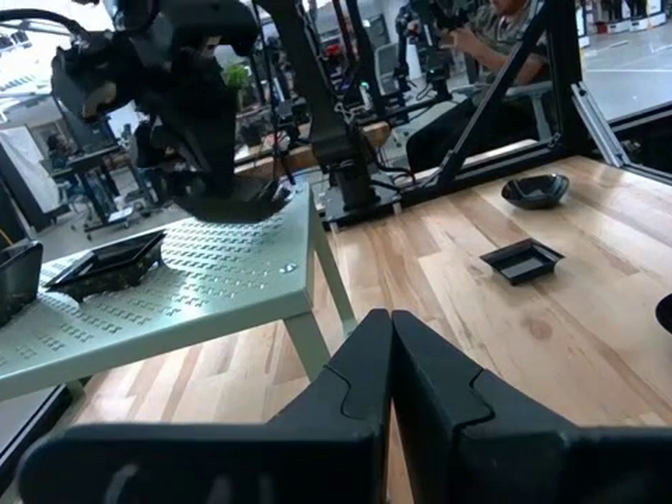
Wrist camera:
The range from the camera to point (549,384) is 12.9 in.
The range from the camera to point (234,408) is 16.9 in.
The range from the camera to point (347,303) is 18.7 in.
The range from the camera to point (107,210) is 144.1 in.
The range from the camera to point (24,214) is 139.3 in.
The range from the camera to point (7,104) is 143.2 in.
